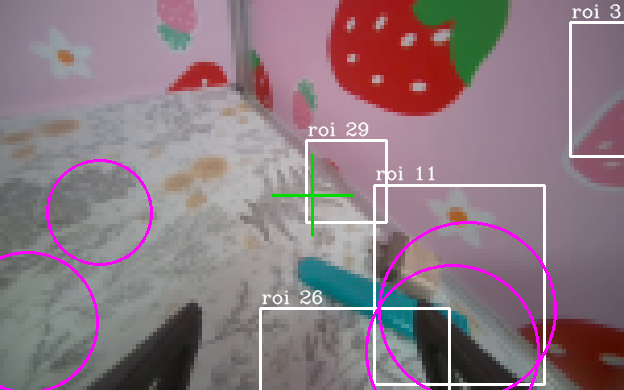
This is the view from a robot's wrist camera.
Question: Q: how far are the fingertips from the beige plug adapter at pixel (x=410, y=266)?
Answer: roughly 0.131 m

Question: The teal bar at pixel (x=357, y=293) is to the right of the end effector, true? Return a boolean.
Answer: true

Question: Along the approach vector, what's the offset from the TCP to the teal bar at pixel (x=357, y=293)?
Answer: roughly 0.062 m

